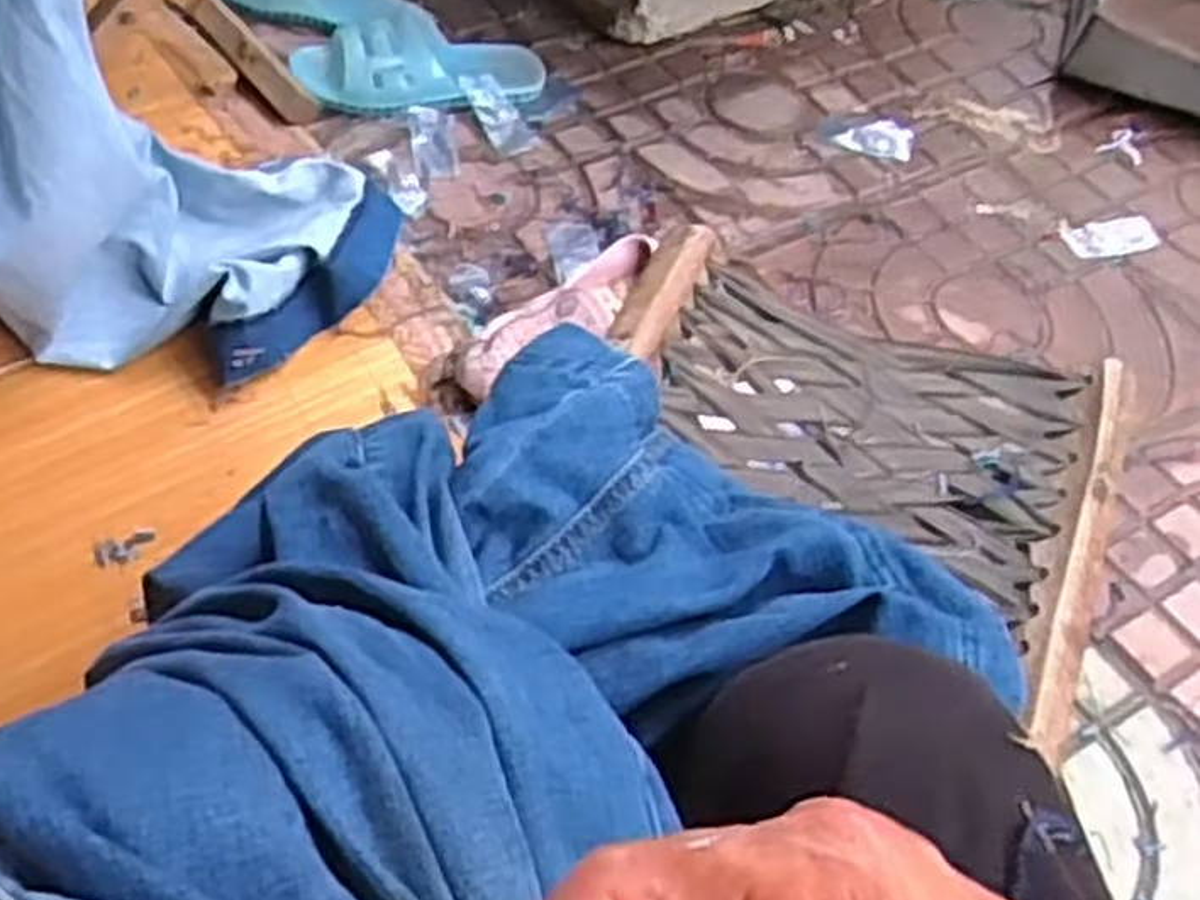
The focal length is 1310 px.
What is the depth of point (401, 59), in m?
1.143
